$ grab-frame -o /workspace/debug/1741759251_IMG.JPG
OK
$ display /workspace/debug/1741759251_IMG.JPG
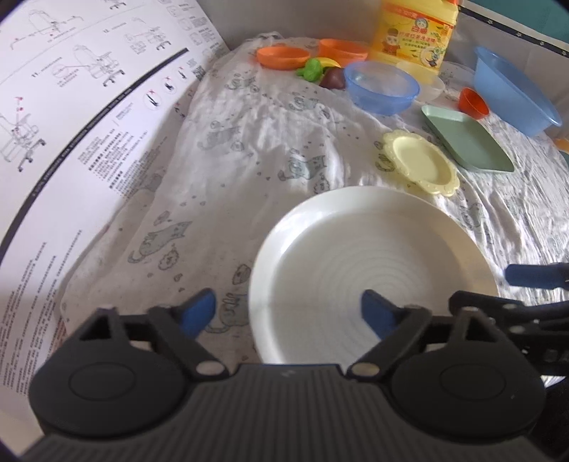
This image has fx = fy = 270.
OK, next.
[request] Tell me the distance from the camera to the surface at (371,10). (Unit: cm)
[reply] about 42.6 cm
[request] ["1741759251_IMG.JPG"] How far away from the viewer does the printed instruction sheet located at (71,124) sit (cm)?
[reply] about 19.7 cm
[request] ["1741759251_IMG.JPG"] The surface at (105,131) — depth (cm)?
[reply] about 23.3 cm
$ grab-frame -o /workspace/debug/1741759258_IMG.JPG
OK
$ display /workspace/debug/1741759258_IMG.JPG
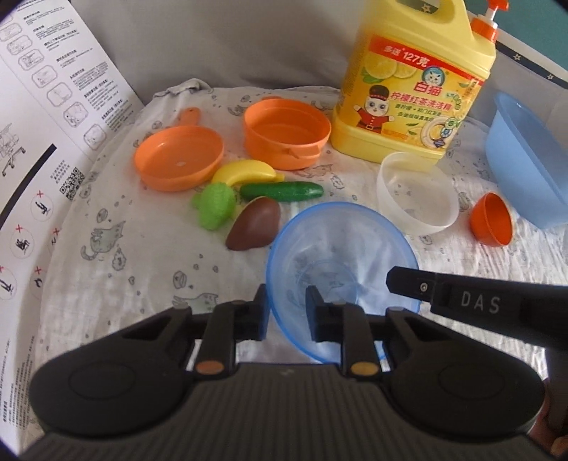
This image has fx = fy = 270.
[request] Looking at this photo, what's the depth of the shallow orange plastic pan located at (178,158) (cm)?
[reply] about 25.0 cm
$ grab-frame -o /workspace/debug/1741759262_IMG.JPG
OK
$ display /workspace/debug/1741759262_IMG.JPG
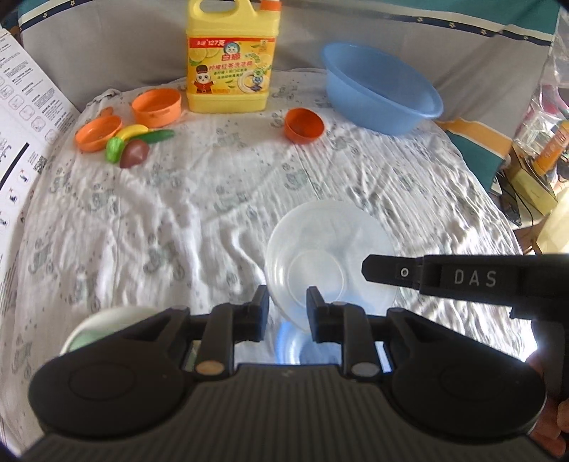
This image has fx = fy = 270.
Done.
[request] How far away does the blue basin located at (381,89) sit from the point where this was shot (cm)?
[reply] about 56.3 cm
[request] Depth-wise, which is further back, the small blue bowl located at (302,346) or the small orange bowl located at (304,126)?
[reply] the small orange bowl
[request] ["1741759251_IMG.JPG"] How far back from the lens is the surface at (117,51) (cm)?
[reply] about 24.7 cm
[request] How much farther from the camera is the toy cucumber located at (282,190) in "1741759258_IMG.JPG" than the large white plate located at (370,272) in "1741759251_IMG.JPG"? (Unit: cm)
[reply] 4.3 cm
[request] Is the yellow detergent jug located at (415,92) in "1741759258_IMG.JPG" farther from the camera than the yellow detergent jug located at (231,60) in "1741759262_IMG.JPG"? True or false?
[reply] false
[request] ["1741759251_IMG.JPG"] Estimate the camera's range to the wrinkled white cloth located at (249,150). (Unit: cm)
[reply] about 26.0 cm
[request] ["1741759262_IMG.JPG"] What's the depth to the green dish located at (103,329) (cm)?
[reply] about 19.7 cm
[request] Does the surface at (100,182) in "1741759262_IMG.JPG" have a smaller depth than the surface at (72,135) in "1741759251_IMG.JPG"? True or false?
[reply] false
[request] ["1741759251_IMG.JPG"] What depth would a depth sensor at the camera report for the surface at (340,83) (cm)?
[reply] about 34.2 cm
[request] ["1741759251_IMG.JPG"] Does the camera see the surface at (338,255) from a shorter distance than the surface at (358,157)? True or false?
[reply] true
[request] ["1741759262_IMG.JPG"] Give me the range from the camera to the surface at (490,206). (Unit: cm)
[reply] about 42.7 cm
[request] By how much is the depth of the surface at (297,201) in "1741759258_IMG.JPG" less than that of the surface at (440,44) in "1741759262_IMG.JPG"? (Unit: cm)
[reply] 21.3 cm
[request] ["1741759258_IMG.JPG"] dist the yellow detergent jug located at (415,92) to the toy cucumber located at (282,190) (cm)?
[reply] about 16.7 cm
